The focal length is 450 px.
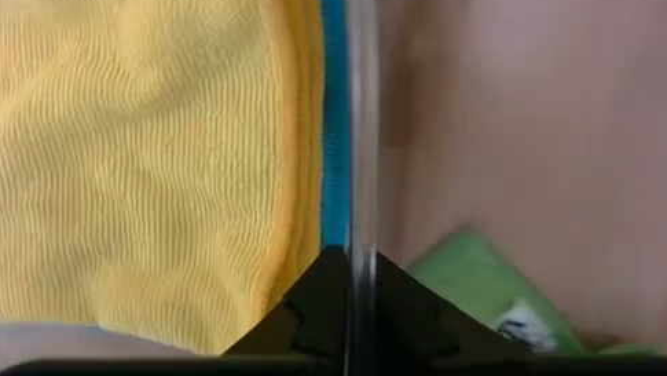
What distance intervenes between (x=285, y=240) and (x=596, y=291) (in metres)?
0.119

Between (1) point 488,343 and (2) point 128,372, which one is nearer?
(2) point 128,372

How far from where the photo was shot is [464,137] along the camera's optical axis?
16.3 centimetres

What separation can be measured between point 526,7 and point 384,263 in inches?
4.16

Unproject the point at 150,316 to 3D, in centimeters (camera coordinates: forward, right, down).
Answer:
(18.6, -7.8, 5.5)

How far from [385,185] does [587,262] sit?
0.080m

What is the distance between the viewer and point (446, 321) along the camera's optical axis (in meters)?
0.069

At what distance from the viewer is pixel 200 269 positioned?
0.587ft

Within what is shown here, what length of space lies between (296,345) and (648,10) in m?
0.153

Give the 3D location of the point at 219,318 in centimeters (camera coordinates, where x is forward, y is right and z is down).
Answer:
(17.9, -4.7, 5.3)

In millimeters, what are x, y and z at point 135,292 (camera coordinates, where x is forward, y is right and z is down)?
(186, -85, 45)

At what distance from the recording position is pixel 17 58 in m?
0.172

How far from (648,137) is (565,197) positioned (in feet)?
0.105

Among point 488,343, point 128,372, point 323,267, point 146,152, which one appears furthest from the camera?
point 146,152

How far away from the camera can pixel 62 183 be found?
0.583 feet

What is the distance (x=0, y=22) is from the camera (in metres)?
0.170

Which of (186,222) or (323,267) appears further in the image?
(186,222)

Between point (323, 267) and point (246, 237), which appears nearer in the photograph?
point (323, 267)

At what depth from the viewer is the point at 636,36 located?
5.75 inches

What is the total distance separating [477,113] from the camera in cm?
16.0

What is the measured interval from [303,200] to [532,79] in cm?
8.9

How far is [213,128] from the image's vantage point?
0.163 metres

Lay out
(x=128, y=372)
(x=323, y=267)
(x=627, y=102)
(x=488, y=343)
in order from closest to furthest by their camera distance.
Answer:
(x=128, y=372) → (x=488, y=343) → (x=323, y=267) → (x=627, y=102)
